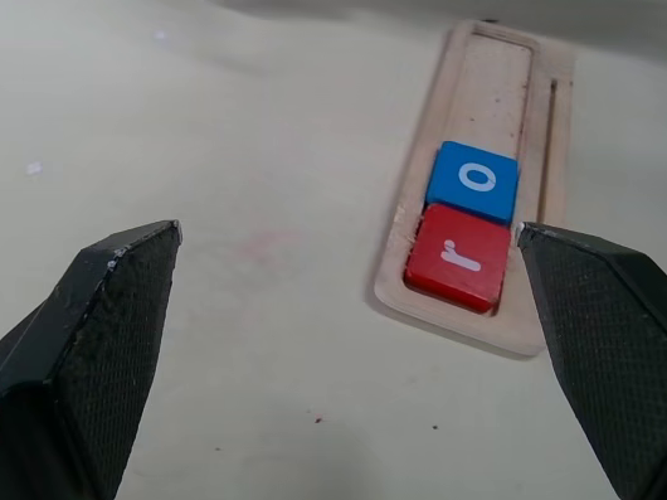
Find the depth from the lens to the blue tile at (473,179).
7.1 inches
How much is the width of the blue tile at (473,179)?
1.2 inches
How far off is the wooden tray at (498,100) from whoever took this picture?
8.6 inches
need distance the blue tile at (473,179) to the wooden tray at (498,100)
2.3 inches
